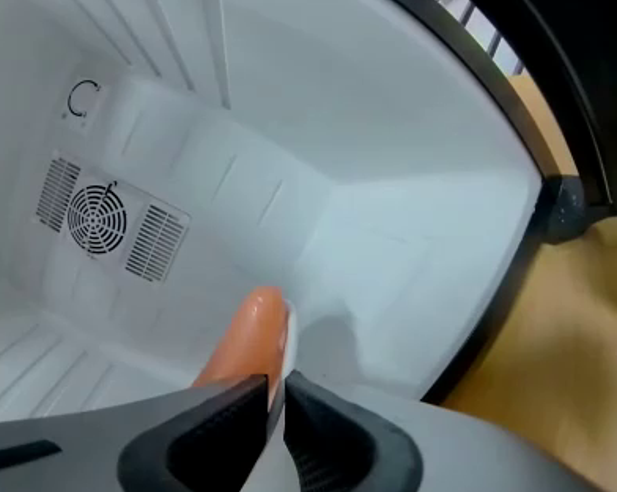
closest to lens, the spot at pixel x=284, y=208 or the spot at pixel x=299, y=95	The spot at pixel x=299, y=95.
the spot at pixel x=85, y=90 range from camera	7.2 inches.
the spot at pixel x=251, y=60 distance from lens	4.7 inches.
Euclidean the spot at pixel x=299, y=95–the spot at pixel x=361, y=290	5.6 inches.
